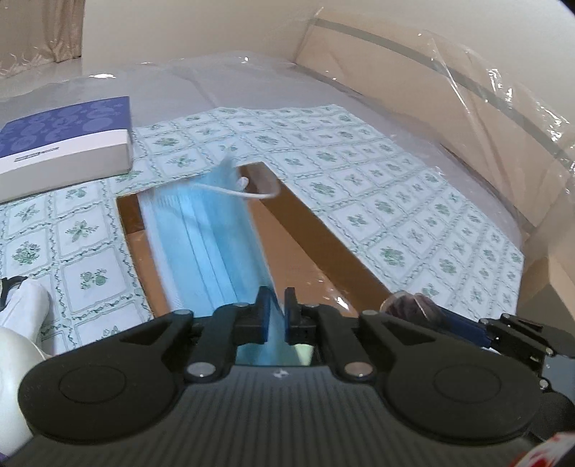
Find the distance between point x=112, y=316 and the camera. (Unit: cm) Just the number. 23.8
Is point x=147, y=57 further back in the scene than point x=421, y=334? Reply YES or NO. YES.
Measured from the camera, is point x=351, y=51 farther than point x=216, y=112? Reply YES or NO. YES.
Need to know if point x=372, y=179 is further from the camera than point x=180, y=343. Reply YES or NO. YES.
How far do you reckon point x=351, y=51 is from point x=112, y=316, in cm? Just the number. 149.5
